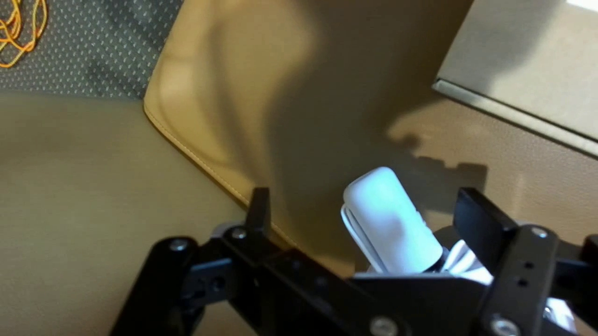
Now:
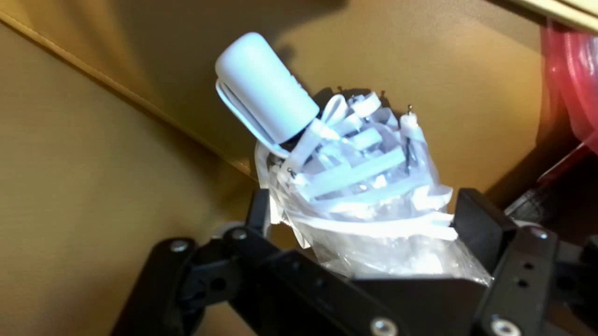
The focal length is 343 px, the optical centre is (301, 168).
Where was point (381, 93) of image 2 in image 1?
hidden
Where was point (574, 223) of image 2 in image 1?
out of view
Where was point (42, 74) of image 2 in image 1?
[190, 187]
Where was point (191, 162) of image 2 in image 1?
hidden
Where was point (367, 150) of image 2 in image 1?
hidden
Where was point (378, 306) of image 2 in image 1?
on the gripper
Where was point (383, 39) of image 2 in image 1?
[505, 192]
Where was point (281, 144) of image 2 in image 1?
hidden
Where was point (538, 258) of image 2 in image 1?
on the gripper
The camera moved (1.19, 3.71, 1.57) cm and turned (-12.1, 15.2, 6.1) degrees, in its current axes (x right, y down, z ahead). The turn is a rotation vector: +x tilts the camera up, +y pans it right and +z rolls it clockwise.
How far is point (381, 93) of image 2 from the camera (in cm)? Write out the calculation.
Match in image 1: hidden, so can't triangulate
Depth ~ 22.0 cm
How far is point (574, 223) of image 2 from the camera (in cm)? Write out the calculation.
Match in image 1: out of view, so can't triangulate
Depth ~ 21.7 cm
